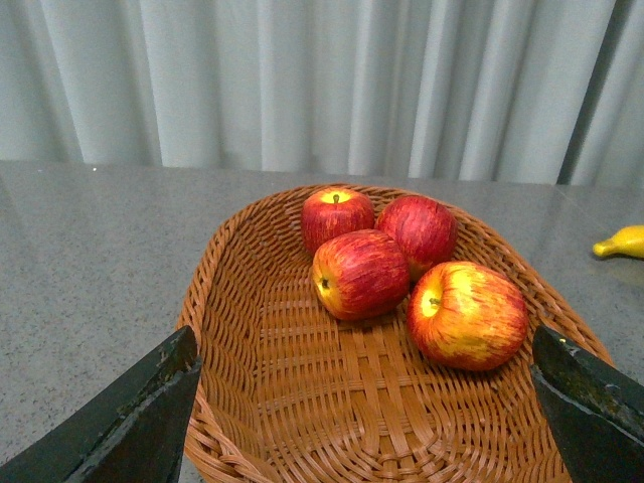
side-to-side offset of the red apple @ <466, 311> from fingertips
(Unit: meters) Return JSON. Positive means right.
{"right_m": 0.075}
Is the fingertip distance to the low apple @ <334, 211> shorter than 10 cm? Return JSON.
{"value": false}
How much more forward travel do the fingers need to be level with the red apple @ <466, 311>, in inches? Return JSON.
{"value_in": 4.2}
